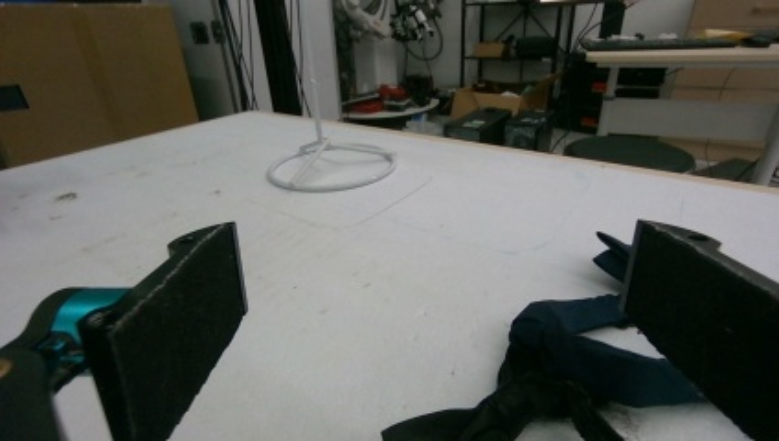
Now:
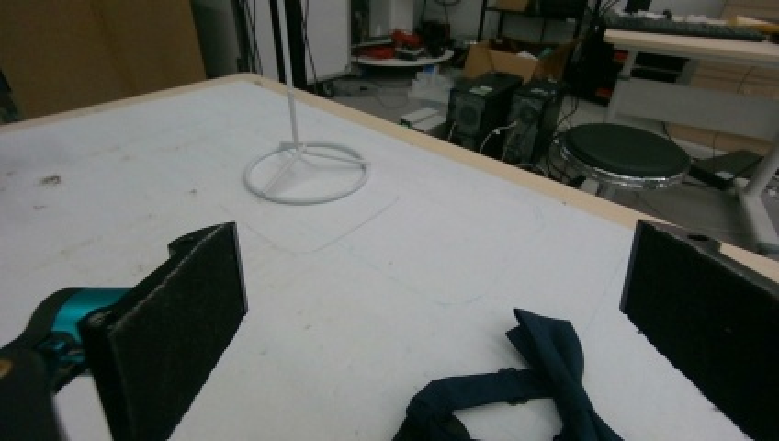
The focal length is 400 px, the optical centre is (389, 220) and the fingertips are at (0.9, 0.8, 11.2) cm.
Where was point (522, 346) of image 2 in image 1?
[614, 269]
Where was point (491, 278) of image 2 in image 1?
[553, 227]
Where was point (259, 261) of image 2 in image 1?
[299, 238]
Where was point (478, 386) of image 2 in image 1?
[581, 309]
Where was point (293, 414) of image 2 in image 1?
[372, 362]
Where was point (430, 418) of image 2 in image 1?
[542, 331]
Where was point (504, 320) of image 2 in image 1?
[580, 258]
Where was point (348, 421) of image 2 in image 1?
[439, 363]
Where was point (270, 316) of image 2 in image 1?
[324, 280]
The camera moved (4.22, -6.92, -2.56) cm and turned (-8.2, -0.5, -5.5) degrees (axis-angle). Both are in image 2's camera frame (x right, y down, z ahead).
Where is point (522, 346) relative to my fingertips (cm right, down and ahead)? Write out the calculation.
Match in image 1: (614, 269)
Lens distortion: small
Corrected for the turn = (614, 269) rotated by (8.2, 0.5, 5.5) degrees = (613, 233)
Parallax in y = 233 - 346 = -113 px
Pixels from centre = 233 - 220 = 13 px
Depth = (focal length · move down - pixels from centre · move ahead) / parallax = (400 · (-6.92) - 13 · (-2.56)) / (-113) = (-2768 - (-33.28)) / (-113) = -2734.72 / (-113) = 24.2 cm
Right of the camera = (x - centre x) · depth / focal length = (522 - 389) · 24.2 / 400 = 8.0 cm
Down from the camera = (y - centre y) · depth / focal length = (346 - 220) · 24.2 / 400 = 7.6 cm
From the fingertips = (right, down, depth) - fingertips = (8.0, 7.6, 24.2) - (0.9, 0.8, 11.2) = (7.1, 6.8, 13.0) cm
Between the fingers? no
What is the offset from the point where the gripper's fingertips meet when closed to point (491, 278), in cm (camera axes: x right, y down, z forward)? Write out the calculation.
Match in image 1: (553, 227)
Lens distortion: small
Corrected for the turn = (553, 227) rotated by (8.2, 0.5, 5.5) degrees = (559, 186)
Parallax in y = 186 - 278 = -92 px
Pixels from centre = 186 - 220 = -34 px
Depth = (focal length · move down - pixels from centre · move ahead) / parallax = (400 · (-6.92) - (-34) · (-2.56)) / (-92) = (-2768 - 87.04) / (-92) = -2855.04 / (-92) = 31.0 cm
Right of the camera = (x - centre x) · depth / focal length = (491 - 389) · 31.0 / 400 = 7.9 cm
Down from the camera = (y - centre y) · depth / focal length = (278 - 220) · 31.0 / 400 = 4.5 cm
From the fingertips = (right, down, depth) - fingertips = (7.9, 4.5, 31.0) - (0.9, 0.8, 11.2) = (7.0, 3.7, 19.8) cm
Between the fingers? no
